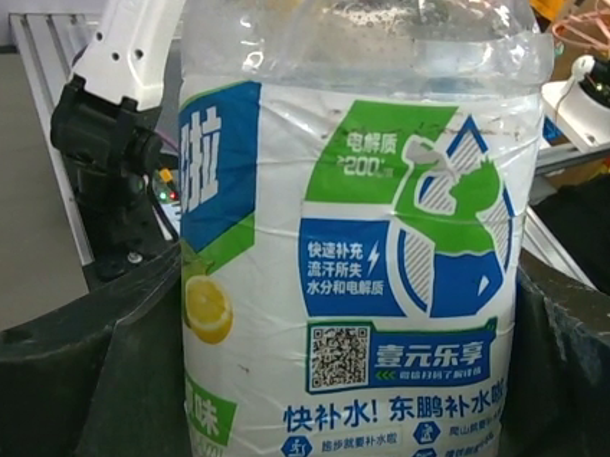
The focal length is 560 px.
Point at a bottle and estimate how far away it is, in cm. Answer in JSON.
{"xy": [370, 61], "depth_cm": 8.4}
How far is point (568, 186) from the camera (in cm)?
107.8
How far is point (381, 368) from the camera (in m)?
0.09
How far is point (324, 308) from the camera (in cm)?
8.7
